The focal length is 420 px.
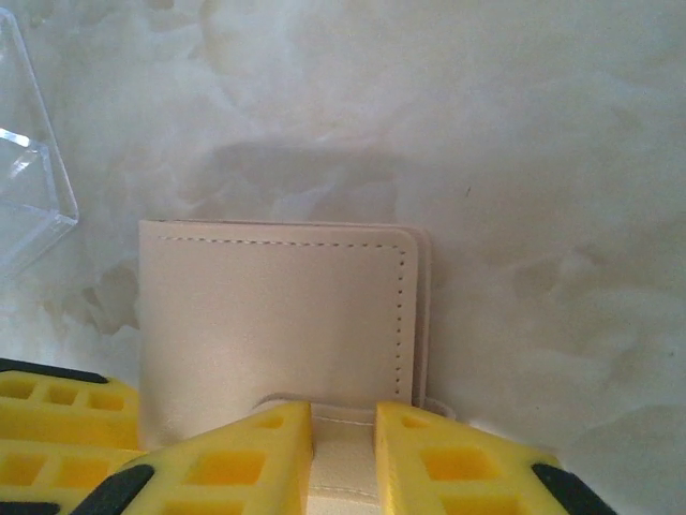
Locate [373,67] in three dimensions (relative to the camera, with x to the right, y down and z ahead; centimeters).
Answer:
(0.7, -4.6, 9.9)

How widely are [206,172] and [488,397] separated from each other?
0.102 metres

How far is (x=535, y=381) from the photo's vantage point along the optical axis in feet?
0.296

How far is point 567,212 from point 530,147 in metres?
0.015

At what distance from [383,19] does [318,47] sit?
0.059 ft

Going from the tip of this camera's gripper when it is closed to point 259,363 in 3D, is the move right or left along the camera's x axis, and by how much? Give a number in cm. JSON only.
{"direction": "left", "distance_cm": 2.0}

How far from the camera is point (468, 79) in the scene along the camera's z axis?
8.9cm

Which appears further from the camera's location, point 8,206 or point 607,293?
point 8,206

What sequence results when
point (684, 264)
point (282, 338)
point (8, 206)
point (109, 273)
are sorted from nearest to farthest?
point (684, 264) < point (282, 338) < point (109, 273) < point (8, 206)

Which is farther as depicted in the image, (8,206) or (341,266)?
(8,206)

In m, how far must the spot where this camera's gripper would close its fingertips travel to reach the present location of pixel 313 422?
0.008

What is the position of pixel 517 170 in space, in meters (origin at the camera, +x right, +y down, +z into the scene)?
(0.036, -0.019, 0.087)

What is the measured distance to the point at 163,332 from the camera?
0.361 feet

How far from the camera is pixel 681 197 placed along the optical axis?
7.4cm

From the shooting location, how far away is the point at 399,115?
3.84 inches

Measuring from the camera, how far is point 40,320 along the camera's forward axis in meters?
0.199

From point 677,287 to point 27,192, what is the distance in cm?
23.2

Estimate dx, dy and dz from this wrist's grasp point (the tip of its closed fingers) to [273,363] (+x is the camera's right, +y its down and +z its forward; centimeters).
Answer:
(-1.7, -1.2, 0.6)

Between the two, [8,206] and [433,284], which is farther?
[8,206]

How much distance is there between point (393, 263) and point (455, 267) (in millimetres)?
16

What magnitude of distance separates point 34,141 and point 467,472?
205mm

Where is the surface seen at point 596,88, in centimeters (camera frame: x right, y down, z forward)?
(4.7, -3.2, 7.8)

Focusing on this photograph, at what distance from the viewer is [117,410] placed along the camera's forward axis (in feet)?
0.421

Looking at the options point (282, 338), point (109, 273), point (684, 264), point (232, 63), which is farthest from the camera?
point (109, 273)

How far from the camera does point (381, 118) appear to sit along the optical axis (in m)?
0.100

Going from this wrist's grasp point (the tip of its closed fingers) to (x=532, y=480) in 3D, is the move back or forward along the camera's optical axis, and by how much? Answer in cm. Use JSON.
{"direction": "back", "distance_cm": 3.4}

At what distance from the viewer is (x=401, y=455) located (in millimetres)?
67
